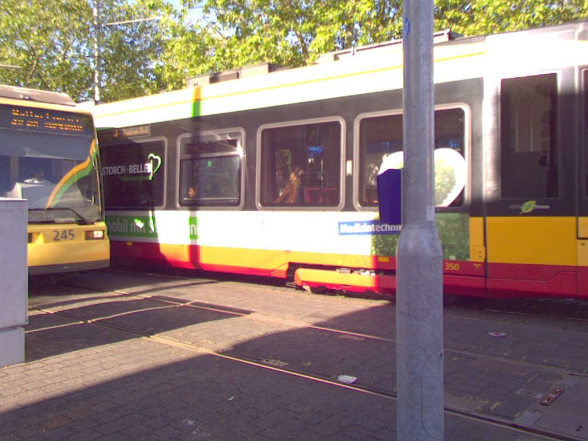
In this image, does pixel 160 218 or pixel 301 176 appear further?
pixel 160 218

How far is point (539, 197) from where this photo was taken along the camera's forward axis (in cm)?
639

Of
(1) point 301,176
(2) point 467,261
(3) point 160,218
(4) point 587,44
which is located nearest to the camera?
(4) point 587,44

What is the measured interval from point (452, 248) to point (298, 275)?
7.60ft

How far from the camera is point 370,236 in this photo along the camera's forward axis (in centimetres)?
753

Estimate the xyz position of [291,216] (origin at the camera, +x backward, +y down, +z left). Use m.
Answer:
(-8.25, -0.06, 0.04)

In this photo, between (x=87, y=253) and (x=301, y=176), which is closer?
(x=301, y=176)

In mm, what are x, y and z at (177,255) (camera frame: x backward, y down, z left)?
(-9703, 593, 2009)

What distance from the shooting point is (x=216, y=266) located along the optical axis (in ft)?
30.2

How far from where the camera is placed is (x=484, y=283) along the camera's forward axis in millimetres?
6826

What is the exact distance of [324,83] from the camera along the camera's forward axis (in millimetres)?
7928

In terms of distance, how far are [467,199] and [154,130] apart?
18.9 feet

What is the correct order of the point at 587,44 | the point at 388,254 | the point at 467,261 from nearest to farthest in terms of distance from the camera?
the point at 587,44, the point at 467,261, the point at 388,254

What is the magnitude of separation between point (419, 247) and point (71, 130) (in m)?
6.19

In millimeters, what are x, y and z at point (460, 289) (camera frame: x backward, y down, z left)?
(-6939, 797, -1974)

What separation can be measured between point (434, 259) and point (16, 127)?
6.72m

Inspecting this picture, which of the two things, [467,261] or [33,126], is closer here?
[467,261]

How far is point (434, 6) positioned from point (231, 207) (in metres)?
7.30

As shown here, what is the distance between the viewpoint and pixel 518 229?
21.3 ft

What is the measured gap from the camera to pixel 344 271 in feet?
27.5

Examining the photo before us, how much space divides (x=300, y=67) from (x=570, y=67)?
3.85 m

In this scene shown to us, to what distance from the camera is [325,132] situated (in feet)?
34.1

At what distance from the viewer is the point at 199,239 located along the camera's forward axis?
9.34 metres
